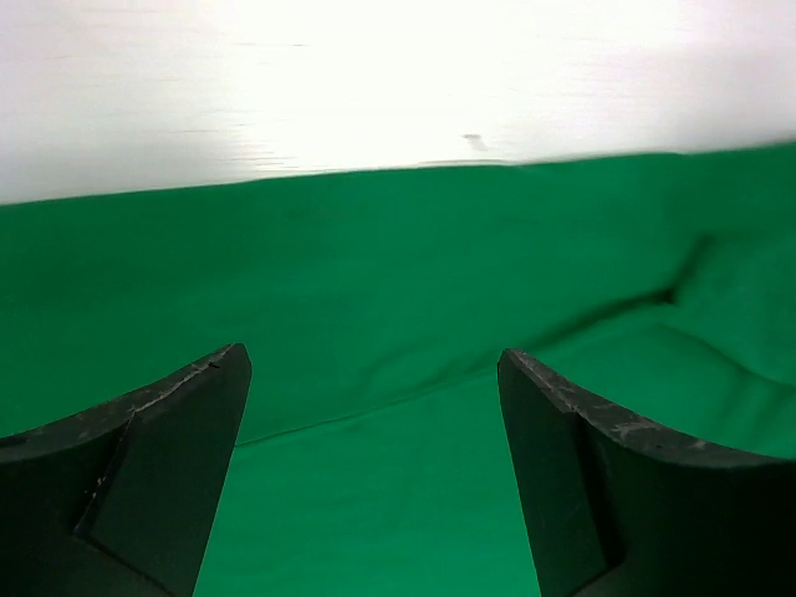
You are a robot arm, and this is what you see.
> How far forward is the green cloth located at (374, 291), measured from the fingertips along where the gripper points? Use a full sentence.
Depth-wise, along the approach, the green cloth located at (374, 291) lies in front of the fingers by 8.2 cm.
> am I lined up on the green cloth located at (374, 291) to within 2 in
no
